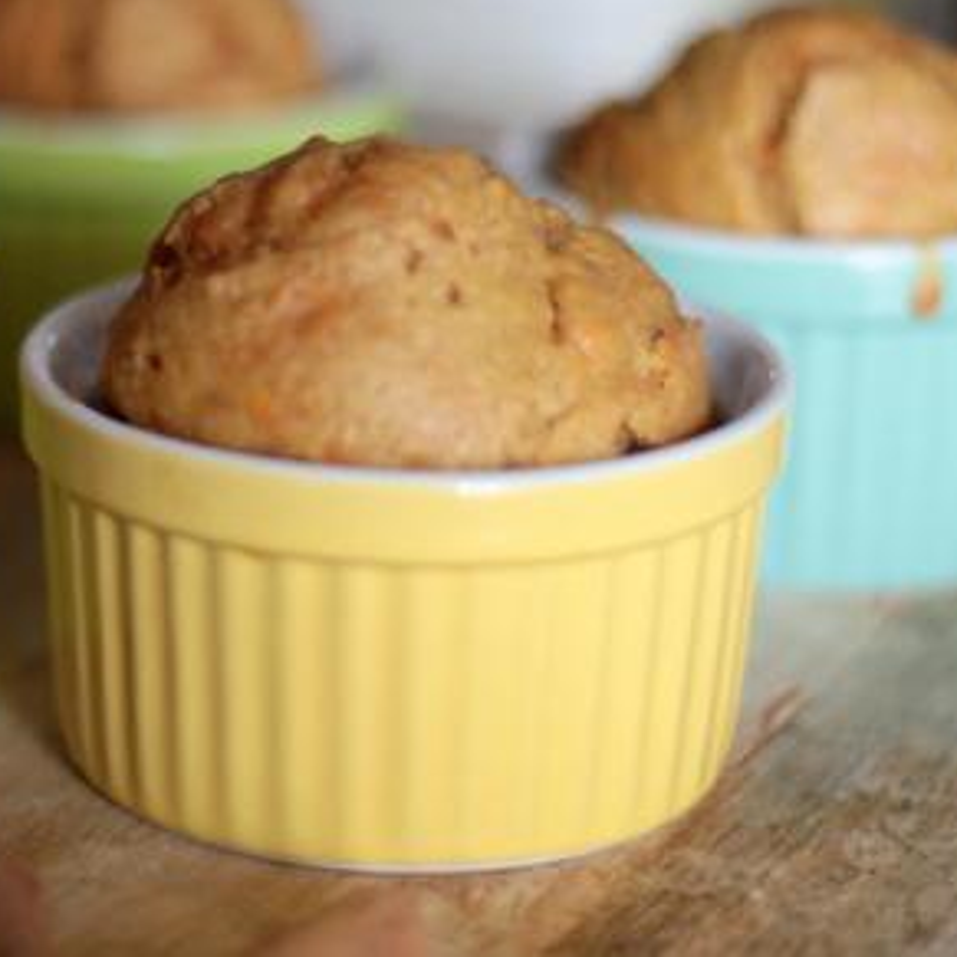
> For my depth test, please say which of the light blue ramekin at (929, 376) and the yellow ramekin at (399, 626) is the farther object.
The light blue ramekin
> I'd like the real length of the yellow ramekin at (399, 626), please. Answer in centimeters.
8.4 centimeters
